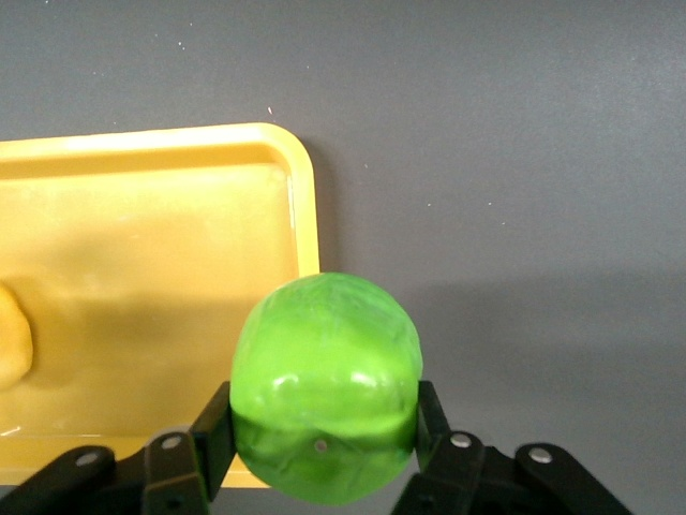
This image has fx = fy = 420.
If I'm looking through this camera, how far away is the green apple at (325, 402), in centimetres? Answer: 13.1 centimeters or so.
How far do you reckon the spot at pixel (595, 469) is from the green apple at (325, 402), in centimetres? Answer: Close to 29.4 centimeters.
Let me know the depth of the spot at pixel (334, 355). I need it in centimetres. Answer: Depth: 13.6 centimeters.
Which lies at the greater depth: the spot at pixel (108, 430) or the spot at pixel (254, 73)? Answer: The spot at pixel (108, 430) sits farther back.
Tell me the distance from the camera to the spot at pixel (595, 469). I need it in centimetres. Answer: Estimated at 31.5 centimeters.
